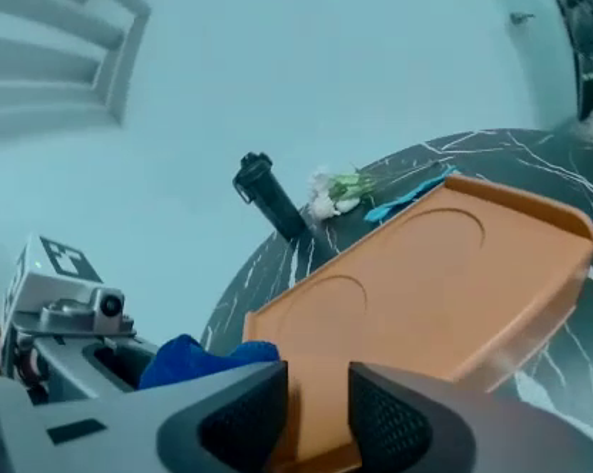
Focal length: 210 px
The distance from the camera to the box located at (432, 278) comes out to 12.0 centimetres.
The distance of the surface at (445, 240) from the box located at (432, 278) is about 3.7 centimetres.
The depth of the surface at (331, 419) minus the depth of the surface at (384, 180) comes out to -38.0 centimetres.
